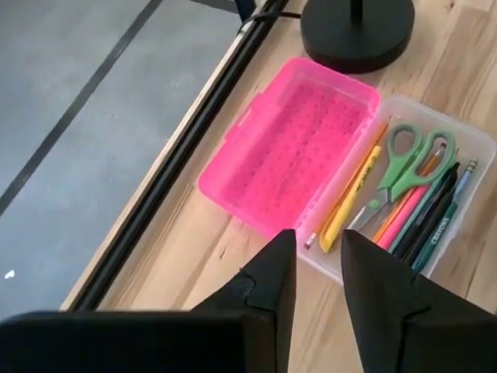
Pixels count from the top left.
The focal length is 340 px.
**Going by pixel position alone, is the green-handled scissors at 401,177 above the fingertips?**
yes

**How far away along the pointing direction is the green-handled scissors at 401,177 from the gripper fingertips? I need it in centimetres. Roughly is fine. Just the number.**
26

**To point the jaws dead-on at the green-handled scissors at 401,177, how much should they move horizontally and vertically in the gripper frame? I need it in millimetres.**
110 to the right / 60 down

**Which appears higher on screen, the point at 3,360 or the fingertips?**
the fingertips

